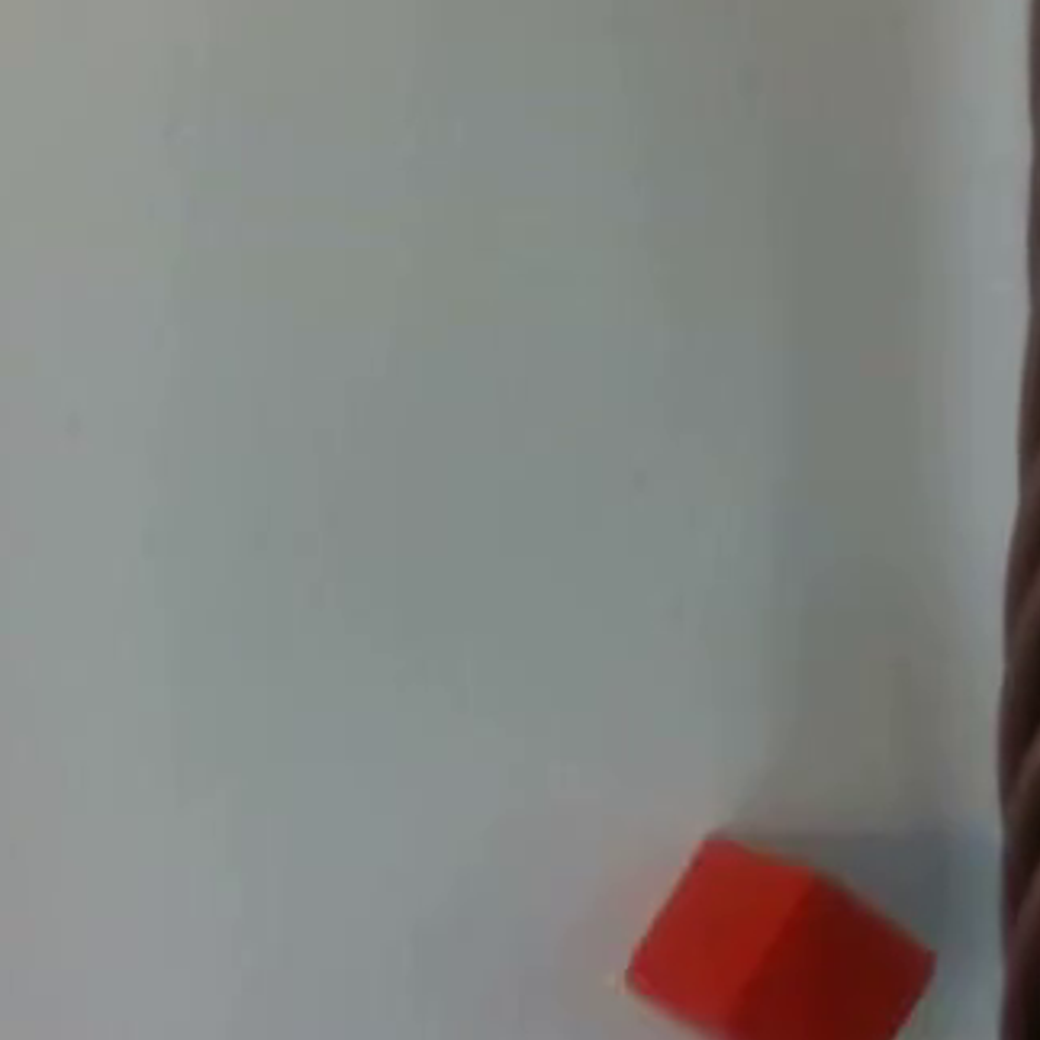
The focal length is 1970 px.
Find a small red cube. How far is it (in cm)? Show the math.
Pixel: (774, 970)
Endpoints: (669, 897), (898, 1034)
Size in the image = √((898 - 669)² + (1034 - 897)²) = 267 px
Actual size ≈ 4.2 cm
Depth = focal length × actual size / size in the image = 1970 × 4.2 / 267 = 31.0 cm
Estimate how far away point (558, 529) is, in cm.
31.5
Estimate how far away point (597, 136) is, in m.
0.312
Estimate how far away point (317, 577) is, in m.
0.297
